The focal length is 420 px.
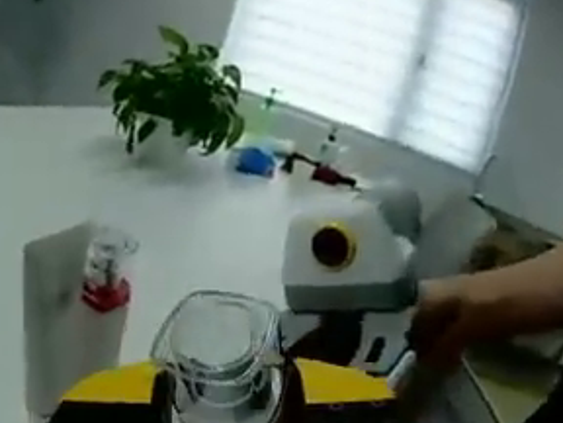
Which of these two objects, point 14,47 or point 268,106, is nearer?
point 268,106

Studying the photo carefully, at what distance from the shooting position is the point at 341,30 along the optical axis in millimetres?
2342

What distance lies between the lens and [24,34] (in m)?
2.809

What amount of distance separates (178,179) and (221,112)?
19.8 cm

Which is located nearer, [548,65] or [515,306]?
[515,306]

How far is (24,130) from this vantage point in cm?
94.1

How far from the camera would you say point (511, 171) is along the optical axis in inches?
87.03

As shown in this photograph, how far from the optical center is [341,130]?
244.2 centimetres

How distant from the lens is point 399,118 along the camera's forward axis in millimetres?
2370

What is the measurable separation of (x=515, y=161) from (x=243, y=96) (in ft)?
5.736

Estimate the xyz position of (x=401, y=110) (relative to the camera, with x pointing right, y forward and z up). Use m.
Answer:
(0.730, 2.359, 0.584)

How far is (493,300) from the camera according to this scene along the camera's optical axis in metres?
0.290

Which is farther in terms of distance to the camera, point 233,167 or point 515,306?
point 233,167

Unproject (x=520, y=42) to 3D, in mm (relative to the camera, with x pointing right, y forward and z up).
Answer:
(1476, 2040, 956)

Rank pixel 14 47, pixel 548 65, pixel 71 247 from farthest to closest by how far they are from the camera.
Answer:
pixel 14 47 > pixel 548 65 > pixel 71 247

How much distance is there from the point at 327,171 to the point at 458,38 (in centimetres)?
141.5

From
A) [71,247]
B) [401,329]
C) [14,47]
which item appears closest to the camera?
[401,329]

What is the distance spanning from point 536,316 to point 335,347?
0.185m

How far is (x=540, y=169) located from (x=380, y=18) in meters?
1.341

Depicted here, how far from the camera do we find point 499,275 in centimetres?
30.4

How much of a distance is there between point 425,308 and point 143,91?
91.1cm

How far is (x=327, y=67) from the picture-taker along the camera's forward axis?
7.919 ft

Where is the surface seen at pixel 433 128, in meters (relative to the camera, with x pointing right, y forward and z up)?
(0.915, 2.331, 0.475)
